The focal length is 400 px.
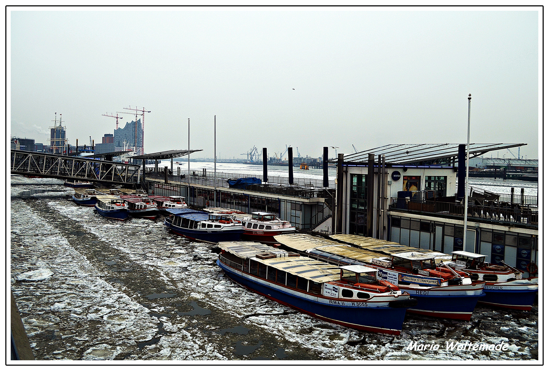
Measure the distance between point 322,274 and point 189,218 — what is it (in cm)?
2330

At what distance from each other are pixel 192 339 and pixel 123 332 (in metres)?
3.43

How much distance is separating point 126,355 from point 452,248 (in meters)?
22.4

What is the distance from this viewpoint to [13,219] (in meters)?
53.2

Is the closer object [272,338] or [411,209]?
[272,338]

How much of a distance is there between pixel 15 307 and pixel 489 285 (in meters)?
21.7

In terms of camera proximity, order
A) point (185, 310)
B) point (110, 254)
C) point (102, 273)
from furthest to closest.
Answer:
point (110, 254) > point (102, 273) > point (185, 310)

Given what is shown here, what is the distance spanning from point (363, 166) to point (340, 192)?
324 centimetres

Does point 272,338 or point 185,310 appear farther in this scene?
point 185,310

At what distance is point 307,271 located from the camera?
22.4 meters

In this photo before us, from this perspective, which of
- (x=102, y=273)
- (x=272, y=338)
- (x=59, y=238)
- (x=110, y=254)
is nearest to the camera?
(x=272, y=338)

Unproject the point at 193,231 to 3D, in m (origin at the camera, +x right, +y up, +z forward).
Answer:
(-8.15, -4.57, 40.34)

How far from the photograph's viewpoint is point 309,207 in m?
43.5

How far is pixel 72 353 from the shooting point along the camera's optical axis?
53.9 ft

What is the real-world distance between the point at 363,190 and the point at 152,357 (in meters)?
24.0

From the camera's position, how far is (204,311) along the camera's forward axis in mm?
21453

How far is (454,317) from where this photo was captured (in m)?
20.6

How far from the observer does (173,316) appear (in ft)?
68.0

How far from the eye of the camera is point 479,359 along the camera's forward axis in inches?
643

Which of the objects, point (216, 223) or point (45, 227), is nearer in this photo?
point (216, 223)

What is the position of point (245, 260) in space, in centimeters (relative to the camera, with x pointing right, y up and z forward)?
(-187, -480, 2567)

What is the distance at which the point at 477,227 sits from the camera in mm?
26922

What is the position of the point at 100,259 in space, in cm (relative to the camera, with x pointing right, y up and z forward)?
(-1418, -599, 3262)
